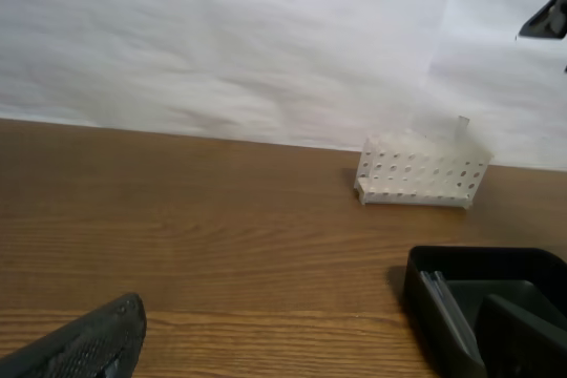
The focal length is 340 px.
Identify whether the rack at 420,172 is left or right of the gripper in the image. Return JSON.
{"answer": "right"}
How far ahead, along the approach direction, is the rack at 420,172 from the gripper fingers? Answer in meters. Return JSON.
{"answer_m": 0.387}
